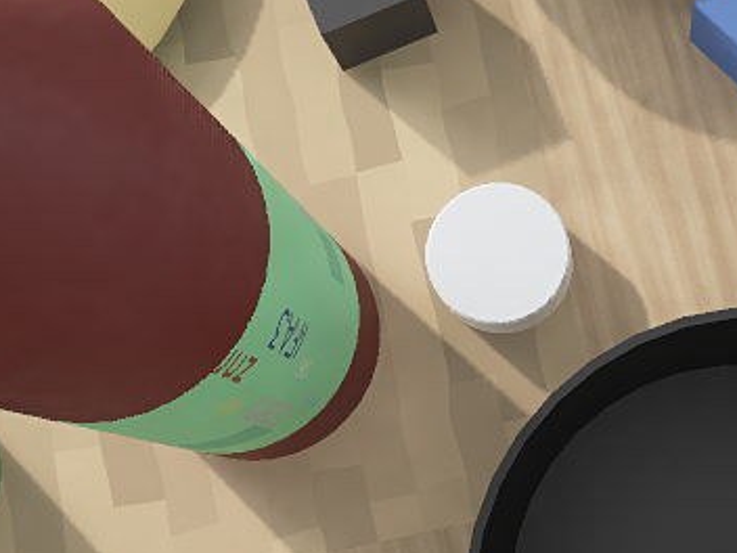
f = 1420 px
How far back from the lens is the cylinder near [499, 258]?
A) 22.4 centimetres
B) 48.6 centimetres
C) 71.6 centimetres
D) 33.0 centimetres

B

Camera-wise, the point at [365, 70] or the point at [715, 355], which is closer?
A) the point at [365, 70]
B) the point at [715, 355]

B

how far apart the point at [547, 223] and the cylinder near [499, 258]
A) 4.3 centimetres
B) 2.1 centimetres
C) 0.5 centimetres
D) 1.0 centimetres

B

Please report the distance between the lens and the point at [547, 223].
A) 31.4 centimetres
B) 20.3 centimetres
C) 13.1 centimetres
D) 48.5 centimetres

D

What's farther from the viewpoint: the point at [631, 466] or the point at [15, 103]?
A) the point at [15, 103]
B) the point at [631, 466]

B

What's nearer the camera in this picture, the point at [302, 394] or the point at [170, 172]?
A) the point at [302, 394]
B) the point at [170, 172]

B

